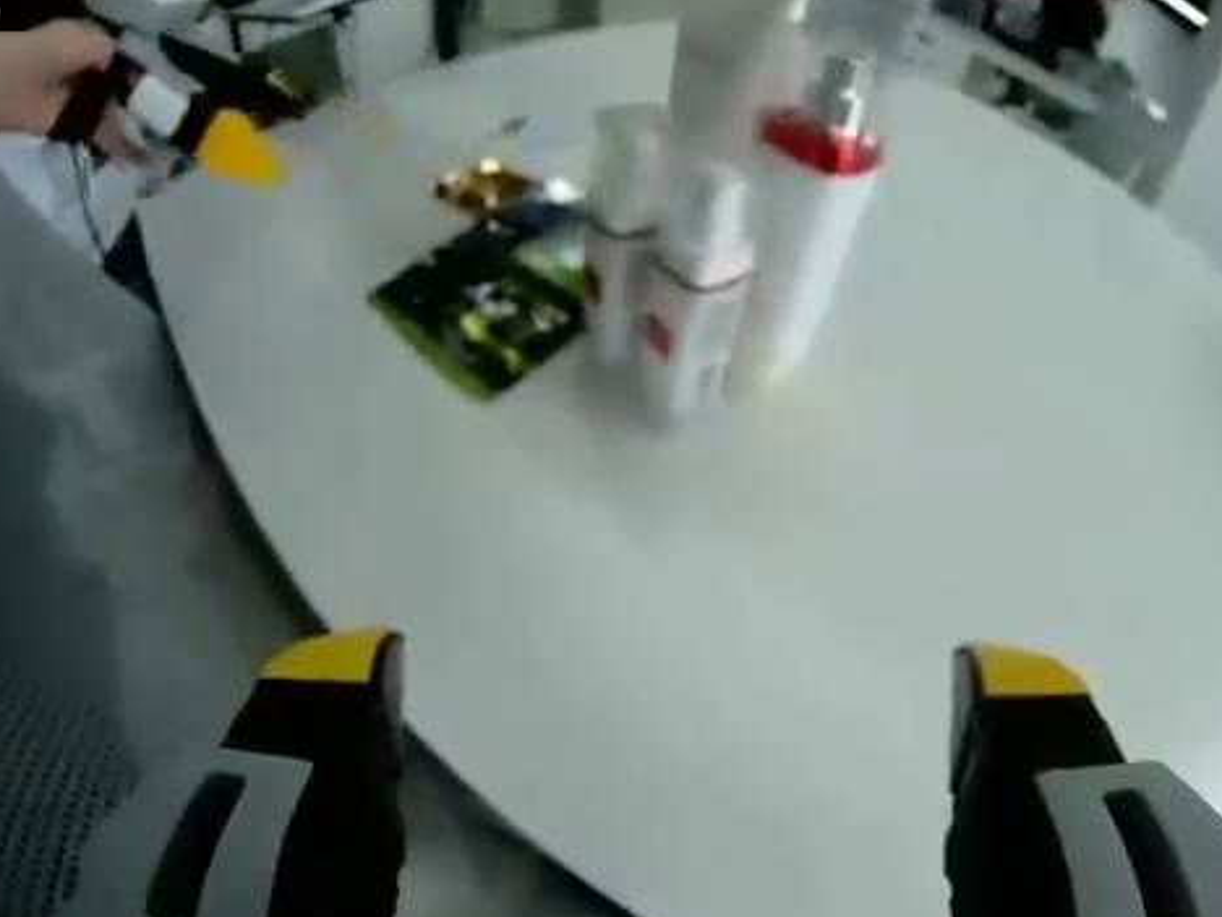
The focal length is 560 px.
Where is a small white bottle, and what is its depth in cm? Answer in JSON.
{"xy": [706, 259], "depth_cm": 17.5}
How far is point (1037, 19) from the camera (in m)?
2.46
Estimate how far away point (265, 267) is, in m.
0.29
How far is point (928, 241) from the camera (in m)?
0.39
